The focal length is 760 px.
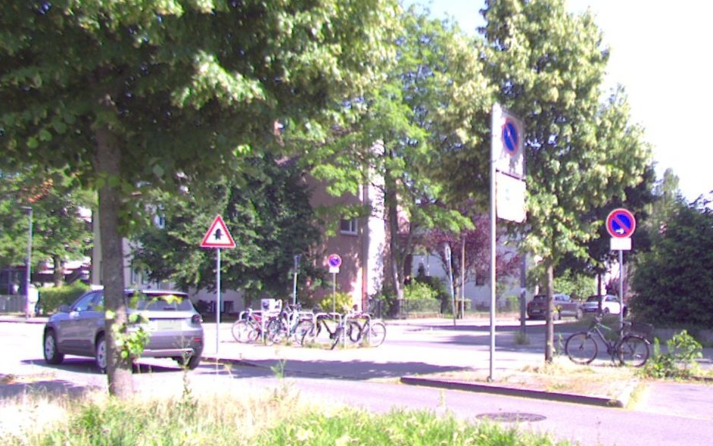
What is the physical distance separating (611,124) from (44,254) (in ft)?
142

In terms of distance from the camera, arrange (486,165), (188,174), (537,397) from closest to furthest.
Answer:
(188,174) < (537,397) < (486,165)

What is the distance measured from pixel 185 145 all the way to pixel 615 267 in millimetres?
24936

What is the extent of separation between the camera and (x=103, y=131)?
24.0 ft

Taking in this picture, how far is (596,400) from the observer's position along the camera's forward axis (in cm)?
1026

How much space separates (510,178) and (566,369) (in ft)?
14.3

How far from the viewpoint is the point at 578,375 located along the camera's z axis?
12994mm

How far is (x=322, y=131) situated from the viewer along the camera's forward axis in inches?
316

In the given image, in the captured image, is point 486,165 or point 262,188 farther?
point 486,165

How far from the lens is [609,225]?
14.8m

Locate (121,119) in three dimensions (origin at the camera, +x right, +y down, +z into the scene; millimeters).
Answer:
(-2360, -1018, 8297)

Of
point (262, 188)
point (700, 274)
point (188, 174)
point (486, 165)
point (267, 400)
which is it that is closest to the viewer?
point (188, 174)

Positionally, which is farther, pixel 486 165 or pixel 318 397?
pixel 486 165

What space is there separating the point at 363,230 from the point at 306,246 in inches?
192

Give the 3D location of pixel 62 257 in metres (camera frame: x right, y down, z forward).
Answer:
(-17.76, 2.14, 49.79)

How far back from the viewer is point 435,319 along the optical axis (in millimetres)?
41742

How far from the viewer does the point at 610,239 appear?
48.4ft

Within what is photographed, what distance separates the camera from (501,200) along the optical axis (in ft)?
39.8

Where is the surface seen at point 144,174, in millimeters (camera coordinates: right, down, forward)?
(-1956, -430, 7551)

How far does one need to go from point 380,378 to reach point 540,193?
4.57 meters

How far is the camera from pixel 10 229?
54709 mm

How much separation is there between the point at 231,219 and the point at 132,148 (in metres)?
30.5

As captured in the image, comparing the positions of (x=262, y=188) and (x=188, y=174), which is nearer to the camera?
(x=188, y=174)
